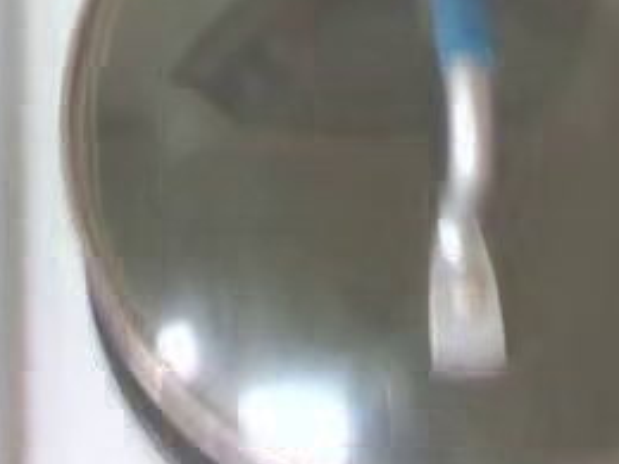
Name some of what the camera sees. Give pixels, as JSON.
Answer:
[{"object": "glass lid", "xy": [463, 153]}]

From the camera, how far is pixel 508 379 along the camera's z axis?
11.63 inches

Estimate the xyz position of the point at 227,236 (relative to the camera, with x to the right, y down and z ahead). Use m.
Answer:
(-0.017, 0.001, 0.301)

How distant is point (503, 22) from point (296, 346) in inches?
3.33

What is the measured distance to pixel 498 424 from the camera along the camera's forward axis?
0.293 m

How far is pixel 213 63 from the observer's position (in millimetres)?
310

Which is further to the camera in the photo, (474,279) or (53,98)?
(53,98)

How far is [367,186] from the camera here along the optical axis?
0.304m

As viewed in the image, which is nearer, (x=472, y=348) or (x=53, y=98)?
(x=472, y=348)

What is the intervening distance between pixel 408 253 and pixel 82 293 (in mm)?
121

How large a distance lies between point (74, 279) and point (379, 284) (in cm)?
12.0

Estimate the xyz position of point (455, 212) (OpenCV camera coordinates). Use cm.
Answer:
(3.0, -0.4, 29.9)

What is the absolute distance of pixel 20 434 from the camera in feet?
1.248

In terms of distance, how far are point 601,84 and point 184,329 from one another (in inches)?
4.05

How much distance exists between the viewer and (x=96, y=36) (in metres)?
0.306

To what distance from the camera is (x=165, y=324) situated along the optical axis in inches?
11.72

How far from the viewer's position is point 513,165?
1.007 ft
